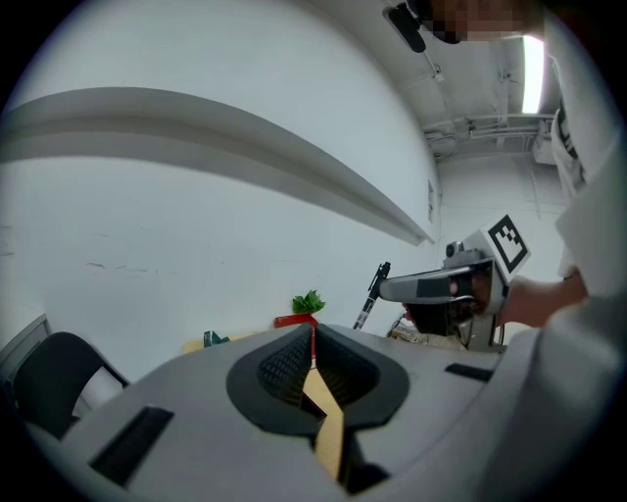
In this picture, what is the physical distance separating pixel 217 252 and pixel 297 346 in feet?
1.674

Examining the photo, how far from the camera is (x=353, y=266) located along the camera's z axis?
36.98 inches

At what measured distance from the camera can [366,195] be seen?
0.859m

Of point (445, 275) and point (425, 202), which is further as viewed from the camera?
point (425, 202)

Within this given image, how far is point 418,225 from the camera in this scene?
1.317 metres

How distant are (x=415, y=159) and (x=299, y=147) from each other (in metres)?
1.528

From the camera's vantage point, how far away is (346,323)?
3.193 feet

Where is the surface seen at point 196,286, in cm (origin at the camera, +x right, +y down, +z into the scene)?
(-41.1, 12.6, 43.0)

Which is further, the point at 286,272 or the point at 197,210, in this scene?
the point at 286,272

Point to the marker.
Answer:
(370,295)

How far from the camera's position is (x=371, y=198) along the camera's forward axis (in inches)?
35.18

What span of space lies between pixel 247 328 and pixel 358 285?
751 millimetres

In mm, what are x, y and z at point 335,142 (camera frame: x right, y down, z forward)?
(90, -449, 530)

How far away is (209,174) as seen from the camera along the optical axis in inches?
16.23

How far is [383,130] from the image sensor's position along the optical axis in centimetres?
79.9

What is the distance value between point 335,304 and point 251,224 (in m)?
0.667

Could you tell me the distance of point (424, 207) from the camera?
4.864 ft
